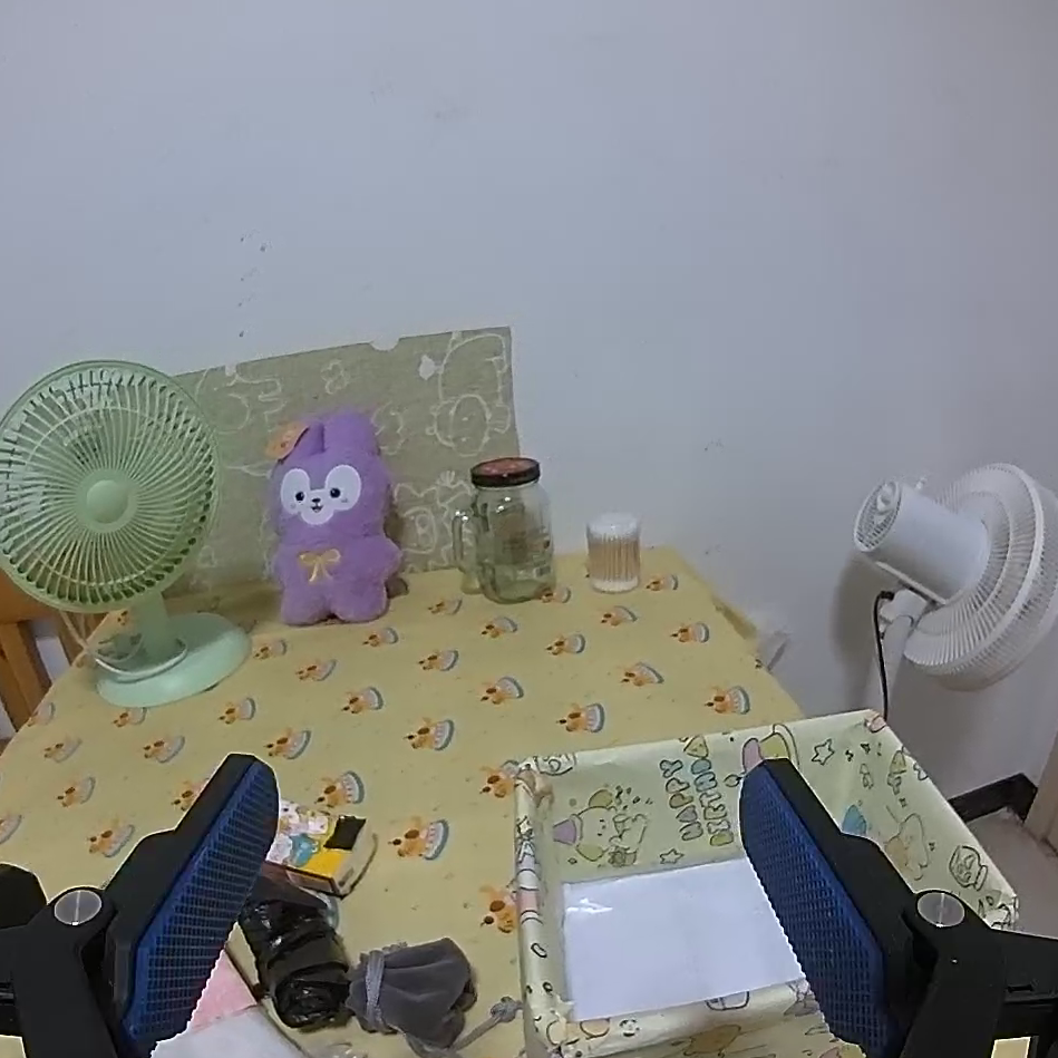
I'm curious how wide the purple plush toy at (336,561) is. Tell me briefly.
Just about 117 millimeters.

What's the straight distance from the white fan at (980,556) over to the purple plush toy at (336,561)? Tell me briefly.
Around 734 millimeters, point to point.

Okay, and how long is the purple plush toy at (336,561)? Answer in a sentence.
I make the purple plush toy at (336,561) about 223 millimeters.

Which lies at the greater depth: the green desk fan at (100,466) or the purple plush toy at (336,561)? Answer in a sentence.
That's the purple plush toy.

